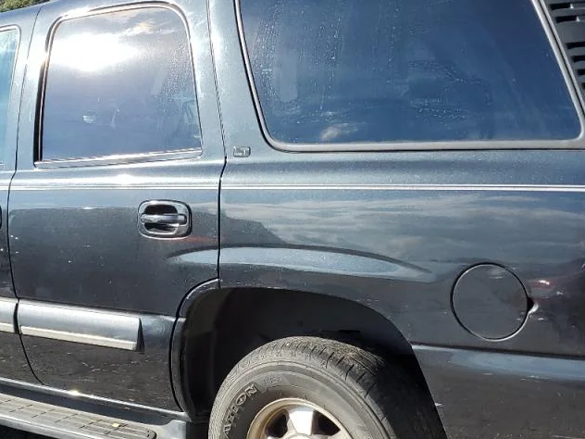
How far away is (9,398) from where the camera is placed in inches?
134

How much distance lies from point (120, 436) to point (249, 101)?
1.25 meters

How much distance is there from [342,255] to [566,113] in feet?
2.33

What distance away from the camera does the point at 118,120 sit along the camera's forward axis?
304cm

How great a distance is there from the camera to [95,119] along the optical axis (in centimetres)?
311

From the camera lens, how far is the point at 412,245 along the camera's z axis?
2.25 meters

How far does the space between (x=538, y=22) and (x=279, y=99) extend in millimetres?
823

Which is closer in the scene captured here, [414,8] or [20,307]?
[414,8]

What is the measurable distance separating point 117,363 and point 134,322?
203 mm

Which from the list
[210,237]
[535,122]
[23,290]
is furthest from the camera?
[23,290]

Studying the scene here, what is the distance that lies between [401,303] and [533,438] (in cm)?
50

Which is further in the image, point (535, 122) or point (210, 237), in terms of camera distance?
point (210, 237)

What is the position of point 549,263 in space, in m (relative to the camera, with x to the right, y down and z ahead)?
(0.64, 0.11, 2.06)

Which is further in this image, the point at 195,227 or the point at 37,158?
the point at 37,158

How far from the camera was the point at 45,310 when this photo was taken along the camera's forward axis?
123 inches

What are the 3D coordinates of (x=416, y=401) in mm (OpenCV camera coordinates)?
(357, 521, 2360)

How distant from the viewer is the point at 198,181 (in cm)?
272

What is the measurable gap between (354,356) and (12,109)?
1.79 metres

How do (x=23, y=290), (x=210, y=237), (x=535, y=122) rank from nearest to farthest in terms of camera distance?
(x=535, y=122)
(x=210, y=237)
(x=23, y=290)

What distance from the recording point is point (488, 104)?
88.2 inches

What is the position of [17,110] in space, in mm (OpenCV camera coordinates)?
(-1079, -423, 3336)

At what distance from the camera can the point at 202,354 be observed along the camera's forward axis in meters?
2.86

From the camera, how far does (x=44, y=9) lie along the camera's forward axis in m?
3.37
